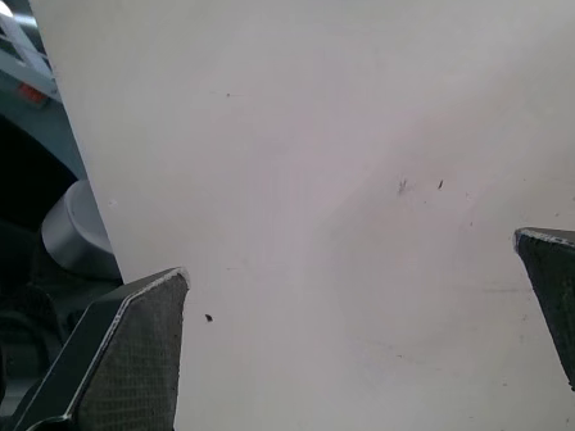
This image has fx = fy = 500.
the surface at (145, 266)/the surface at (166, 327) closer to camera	the surface at (166, 327)
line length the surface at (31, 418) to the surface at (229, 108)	17.4 cm
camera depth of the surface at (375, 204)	17.4 cm
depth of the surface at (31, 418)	6.0 cm
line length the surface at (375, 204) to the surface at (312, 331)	4.9 cm
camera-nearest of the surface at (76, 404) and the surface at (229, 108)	the surface at (76, 404)
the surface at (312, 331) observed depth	17.0 cm
